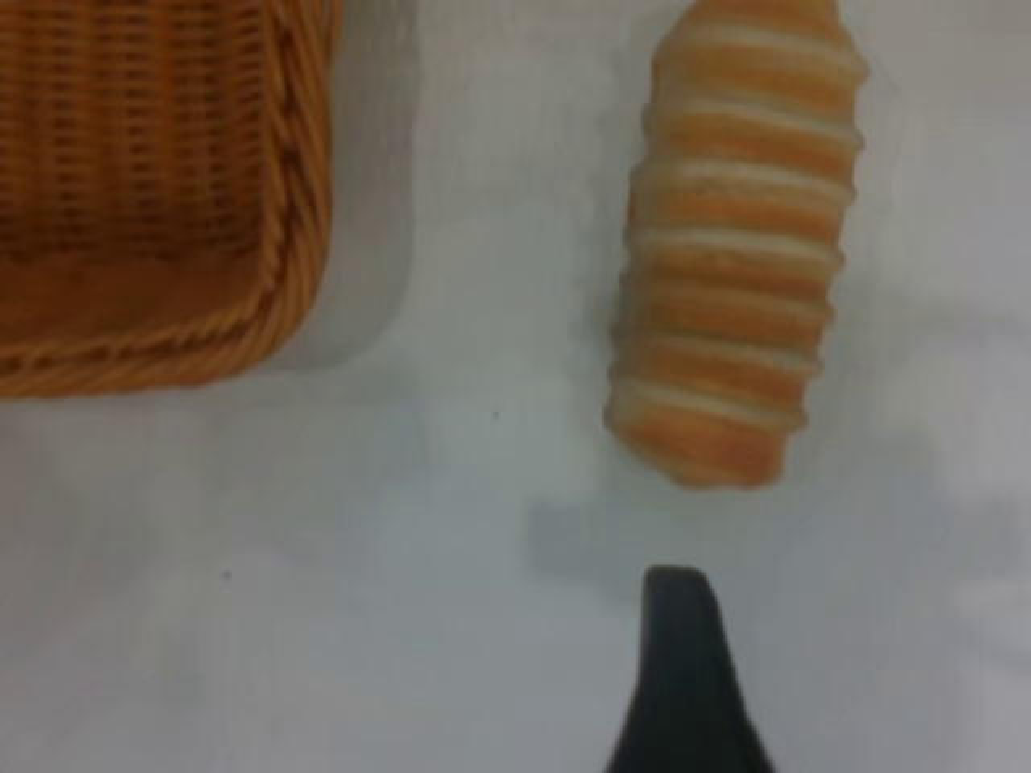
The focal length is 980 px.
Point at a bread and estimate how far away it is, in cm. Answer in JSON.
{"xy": [743, 194], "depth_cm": 27.1}
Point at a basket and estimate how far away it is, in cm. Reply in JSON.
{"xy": [166, 197], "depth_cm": 31.4}
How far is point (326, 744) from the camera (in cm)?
32.4
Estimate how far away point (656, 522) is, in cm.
31.5
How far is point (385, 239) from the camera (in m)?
0.316
